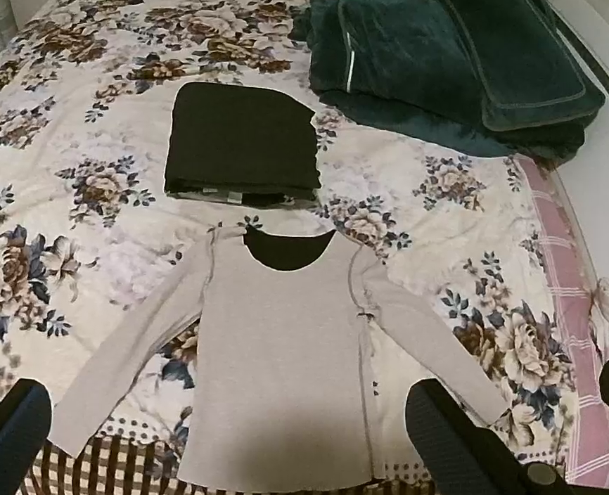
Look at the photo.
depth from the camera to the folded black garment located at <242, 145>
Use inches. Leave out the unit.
32.3
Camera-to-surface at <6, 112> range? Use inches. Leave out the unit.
36.4
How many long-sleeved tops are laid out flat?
There is one long-sleeved top laid out flat.
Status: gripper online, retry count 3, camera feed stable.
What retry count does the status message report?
3 retries
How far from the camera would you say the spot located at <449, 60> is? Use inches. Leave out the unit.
40.7
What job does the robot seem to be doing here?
Folding clothes
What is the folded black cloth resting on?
The folded black cloth is on the floral bedding.
